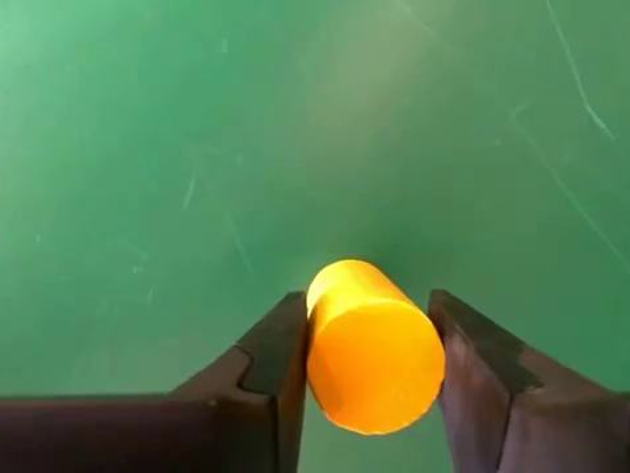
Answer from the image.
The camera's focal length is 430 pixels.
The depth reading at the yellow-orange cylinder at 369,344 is 8.3 cm.
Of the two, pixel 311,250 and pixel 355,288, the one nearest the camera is pixel 355,288.
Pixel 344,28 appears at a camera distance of 13.7 cm.
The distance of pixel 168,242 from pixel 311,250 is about 4.7 cm.
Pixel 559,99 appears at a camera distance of 14.5 cm.
